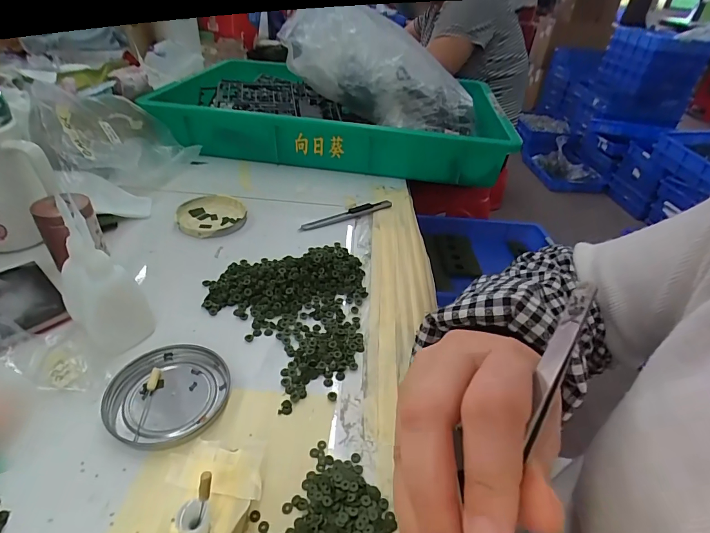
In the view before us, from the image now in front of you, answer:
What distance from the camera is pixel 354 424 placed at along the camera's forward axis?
27.2 cm

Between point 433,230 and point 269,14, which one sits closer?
point 433,230

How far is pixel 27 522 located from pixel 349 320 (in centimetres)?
23.8

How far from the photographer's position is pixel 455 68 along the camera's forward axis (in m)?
0.960

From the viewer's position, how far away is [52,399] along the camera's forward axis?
0.260 meters

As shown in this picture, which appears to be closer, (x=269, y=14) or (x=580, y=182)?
(x=269, y=14)

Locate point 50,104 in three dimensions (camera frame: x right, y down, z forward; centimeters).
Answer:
(-34.1, -18.2, 43.8)

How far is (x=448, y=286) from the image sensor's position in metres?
1.092

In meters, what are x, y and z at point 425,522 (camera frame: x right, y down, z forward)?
(0.023, 0.084, 0.129)

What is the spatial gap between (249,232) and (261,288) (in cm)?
11.2

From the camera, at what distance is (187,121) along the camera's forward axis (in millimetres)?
568

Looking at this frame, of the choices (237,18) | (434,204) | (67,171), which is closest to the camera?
(67,171)

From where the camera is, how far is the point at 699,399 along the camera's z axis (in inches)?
7.51

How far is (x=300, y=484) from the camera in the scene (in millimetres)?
238

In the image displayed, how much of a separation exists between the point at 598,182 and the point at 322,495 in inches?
108.30

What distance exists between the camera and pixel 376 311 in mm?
356

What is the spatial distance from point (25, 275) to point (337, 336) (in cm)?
28.9

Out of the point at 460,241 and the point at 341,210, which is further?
the point at 460,241

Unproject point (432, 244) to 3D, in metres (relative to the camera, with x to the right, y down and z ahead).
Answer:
(0.225, -0.062, 1.138)

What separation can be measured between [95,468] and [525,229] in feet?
3.998

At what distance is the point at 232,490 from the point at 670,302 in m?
0.293

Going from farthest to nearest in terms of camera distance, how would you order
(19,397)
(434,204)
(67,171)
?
(434,204)
(67,171)
(19,397)

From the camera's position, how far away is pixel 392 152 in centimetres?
56.6
